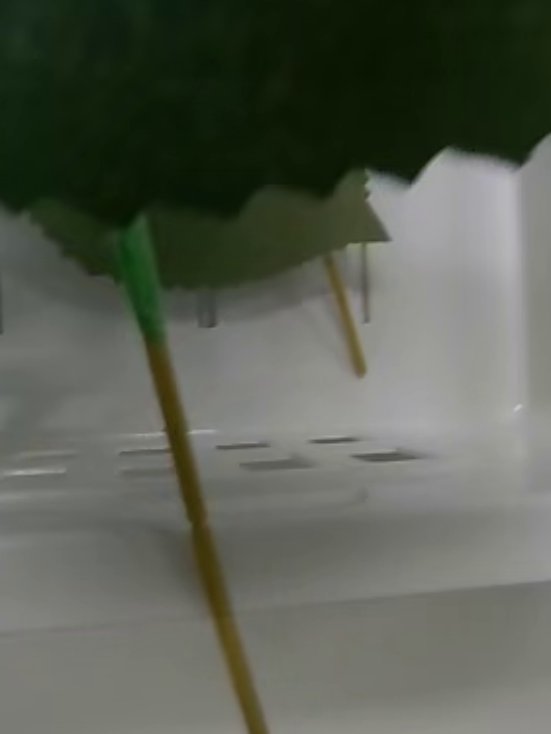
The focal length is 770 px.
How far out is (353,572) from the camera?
4.69 inches

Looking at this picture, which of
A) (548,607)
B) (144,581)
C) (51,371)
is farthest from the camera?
(548,607)

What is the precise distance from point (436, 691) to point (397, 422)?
9.1 centimetres

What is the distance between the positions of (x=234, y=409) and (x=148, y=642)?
0.076m

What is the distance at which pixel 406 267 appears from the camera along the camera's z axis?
244 mm

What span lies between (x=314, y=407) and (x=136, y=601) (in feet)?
0.402

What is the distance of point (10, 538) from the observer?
0.367ft

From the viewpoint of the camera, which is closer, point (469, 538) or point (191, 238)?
point (469, 538)

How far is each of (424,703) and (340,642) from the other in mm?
36

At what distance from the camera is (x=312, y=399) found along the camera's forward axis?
0.232 meters

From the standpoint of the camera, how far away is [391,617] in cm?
24.3

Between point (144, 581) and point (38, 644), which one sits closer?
point (144, 581)

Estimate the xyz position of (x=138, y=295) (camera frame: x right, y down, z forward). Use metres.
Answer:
(-0.039, -0.020, 0.220)

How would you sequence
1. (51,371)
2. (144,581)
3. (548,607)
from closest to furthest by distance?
(144,581)
(51,371)
(548,607)

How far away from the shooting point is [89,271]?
22.3 cm

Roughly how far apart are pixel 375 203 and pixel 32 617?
0.172m

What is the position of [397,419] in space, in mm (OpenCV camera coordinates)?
(37, 16, 237)

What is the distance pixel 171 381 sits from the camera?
0.728 feet

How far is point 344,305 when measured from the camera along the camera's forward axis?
0.237 meters

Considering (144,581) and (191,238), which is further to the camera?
(191,238)

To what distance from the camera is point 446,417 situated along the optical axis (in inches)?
9.50

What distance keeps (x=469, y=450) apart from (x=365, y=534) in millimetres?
116

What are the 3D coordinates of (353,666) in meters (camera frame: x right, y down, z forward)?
(0.025, 0.096, 0.239)
